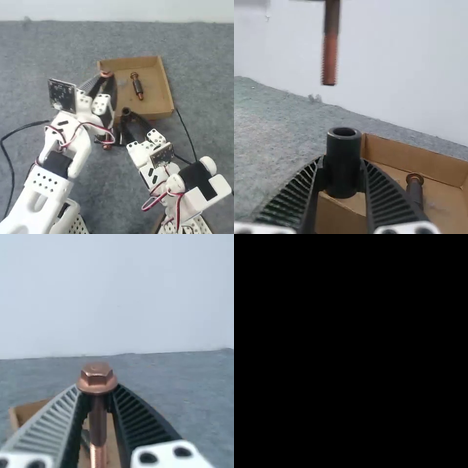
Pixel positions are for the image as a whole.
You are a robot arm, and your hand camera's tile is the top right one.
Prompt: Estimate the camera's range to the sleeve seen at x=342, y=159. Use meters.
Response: 0.112 m.

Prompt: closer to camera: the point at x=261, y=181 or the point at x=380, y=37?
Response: The point at x=261, y=181.

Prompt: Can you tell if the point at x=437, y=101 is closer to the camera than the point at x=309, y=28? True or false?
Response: True.

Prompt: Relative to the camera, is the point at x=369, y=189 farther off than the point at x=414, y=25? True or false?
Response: False.

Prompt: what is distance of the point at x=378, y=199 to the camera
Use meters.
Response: 0.089 m.

